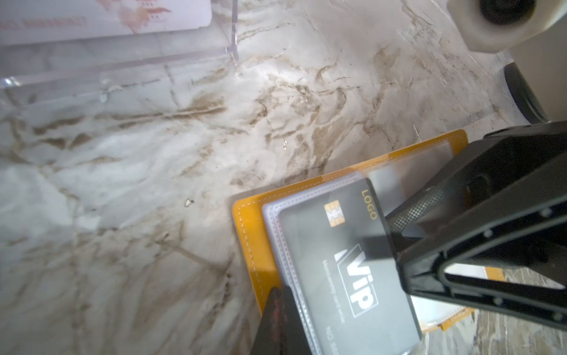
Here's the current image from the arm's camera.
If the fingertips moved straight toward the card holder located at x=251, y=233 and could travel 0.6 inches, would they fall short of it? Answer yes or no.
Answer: yes
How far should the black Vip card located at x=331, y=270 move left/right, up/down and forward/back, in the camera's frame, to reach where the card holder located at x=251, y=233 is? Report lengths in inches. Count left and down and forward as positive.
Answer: 1.5, -0.6, 0.0
